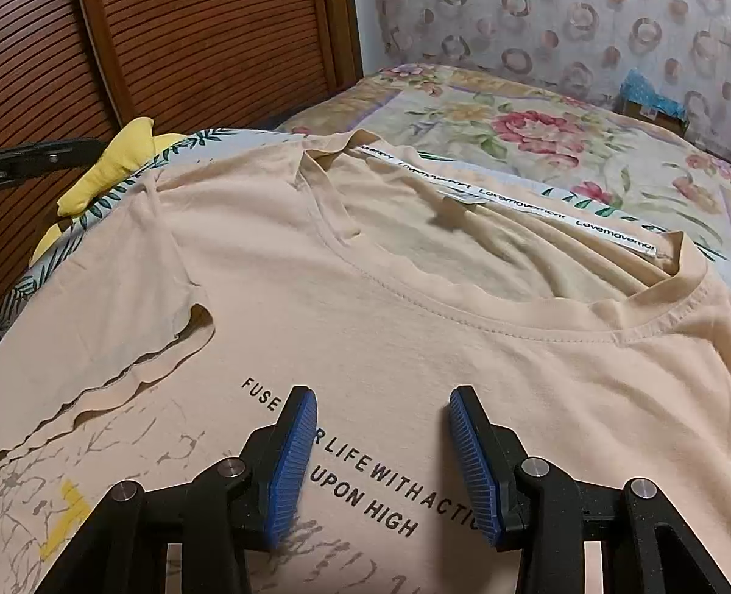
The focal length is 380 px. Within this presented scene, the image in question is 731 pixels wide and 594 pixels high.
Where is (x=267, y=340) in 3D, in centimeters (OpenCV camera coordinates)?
(-4.2, 1.9, 15.8)

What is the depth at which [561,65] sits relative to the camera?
1295mm

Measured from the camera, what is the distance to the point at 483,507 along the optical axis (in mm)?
72

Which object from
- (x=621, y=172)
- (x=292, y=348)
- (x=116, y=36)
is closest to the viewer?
(x=292, y=348)

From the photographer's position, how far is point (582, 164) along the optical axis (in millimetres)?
716

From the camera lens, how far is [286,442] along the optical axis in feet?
0.30

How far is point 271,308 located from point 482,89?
3.724 ft

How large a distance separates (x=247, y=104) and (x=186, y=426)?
87.1cm

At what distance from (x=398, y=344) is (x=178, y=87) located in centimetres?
76.7

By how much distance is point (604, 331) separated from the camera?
0.14 m

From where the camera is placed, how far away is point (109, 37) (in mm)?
440

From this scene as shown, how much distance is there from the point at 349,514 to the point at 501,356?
0.272ft

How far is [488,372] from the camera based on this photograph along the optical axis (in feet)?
0.45

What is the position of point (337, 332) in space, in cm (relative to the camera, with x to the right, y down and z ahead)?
(-1.2, 1.5, 15.7)

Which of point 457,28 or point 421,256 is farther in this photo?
point 457,28

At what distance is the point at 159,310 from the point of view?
0.17 m

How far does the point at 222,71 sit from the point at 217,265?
745 millimetres

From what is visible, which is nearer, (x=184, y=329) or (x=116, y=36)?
(x=184, y=329)

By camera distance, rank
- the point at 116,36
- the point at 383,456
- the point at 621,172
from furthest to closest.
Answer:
1. the point at 621,172
2. the point at 116,36
3. the point at 383,456

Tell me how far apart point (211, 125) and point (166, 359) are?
75.9cm

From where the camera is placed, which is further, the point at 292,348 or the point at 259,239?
the point at 259,239

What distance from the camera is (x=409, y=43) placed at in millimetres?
1601

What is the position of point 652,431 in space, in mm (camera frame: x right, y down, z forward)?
(111, 53, 109)
